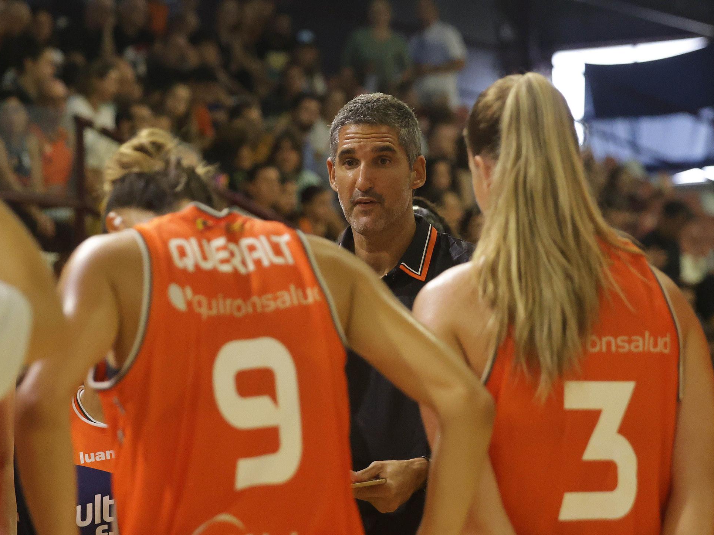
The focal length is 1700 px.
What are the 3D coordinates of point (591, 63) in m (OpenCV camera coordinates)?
(3.58, -3.12, 25.96)

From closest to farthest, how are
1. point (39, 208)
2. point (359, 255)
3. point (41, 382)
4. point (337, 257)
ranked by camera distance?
point (41, 382), point (337, 257), point (359, 255), point (39, 208)

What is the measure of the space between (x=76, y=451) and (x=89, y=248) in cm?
236

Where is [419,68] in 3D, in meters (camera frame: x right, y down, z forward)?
(0.66, -2.11, 18.08)

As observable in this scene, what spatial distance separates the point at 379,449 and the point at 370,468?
0.39 metres

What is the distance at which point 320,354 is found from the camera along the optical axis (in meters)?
2.99

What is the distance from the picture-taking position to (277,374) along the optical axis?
2946 mm

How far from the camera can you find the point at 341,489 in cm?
305

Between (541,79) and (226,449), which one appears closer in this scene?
(226,449)

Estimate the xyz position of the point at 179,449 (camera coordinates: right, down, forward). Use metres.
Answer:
(-0.30, 0.30, 2.84)

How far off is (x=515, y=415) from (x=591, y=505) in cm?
25

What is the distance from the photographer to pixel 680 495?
346 cm

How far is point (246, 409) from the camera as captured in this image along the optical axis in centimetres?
291

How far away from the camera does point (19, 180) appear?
9708 millimetres

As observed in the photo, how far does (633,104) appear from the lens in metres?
26.4

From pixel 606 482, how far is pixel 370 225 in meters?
1.91

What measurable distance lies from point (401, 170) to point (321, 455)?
237 cm

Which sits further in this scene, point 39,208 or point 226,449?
point 39,208

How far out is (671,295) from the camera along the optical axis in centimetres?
348

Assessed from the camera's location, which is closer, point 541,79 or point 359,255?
point 541,79

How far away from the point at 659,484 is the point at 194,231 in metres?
1.14

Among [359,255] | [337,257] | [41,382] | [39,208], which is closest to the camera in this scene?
[41,382]

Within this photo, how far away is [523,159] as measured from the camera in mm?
3386
